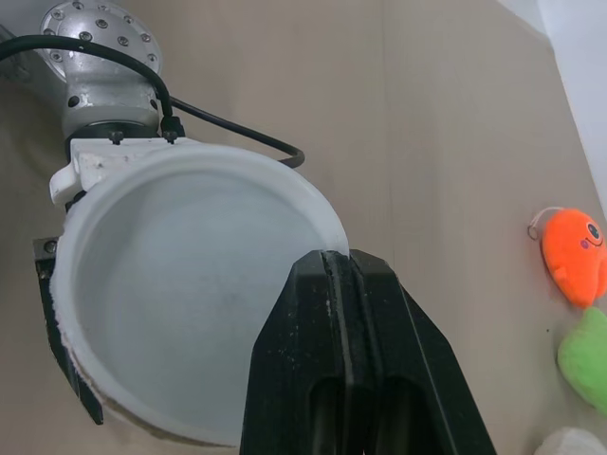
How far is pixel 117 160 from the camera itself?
0.158 m

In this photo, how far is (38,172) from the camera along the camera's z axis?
211mm

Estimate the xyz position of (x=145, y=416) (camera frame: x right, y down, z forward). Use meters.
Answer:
(-0.033, 0.039, 0.075)

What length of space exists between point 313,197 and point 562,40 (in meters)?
0.735

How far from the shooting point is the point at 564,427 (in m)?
0.311

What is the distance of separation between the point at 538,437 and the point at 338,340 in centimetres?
36.5

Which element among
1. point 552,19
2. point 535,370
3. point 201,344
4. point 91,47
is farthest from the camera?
point 552,19

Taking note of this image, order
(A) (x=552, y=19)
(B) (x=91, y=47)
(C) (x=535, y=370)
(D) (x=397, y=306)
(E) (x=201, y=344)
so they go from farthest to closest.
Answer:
(A) (x=552, y=19), (C) (x=535, y=370), (B) (x=91, y=47), (E) (x=201, y=344), (D) (x=397, y=306)

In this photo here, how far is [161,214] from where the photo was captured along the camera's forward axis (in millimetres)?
95

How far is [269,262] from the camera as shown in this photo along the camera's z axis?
0.104 metres

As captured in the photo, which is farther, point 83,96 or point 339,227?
point 83,96

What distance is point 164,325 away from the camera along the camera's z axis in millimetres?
94

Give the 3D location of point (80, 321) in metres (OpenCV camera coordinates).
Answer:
(-0.047, 0.020, 0.077)

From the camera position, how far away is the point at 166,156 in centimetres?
8.9

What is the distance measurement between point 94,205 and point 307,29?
0.340m

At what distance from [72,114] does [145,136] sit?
1.37 inches

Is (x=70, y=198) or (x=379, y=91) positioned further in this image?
(x=379, y=91)

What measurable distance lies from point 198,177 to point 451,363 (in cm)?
7.1

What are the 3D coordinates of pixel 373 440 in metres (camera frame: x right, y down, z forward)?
(0.011, 0.035, 0.061)

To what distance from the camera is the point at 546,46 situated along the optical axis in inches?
25.82

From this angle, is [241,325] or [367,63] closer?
[241,325]

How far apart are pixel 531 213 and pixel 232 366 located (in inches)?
17.67

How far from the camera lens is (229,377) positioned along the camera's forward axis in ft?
0.309
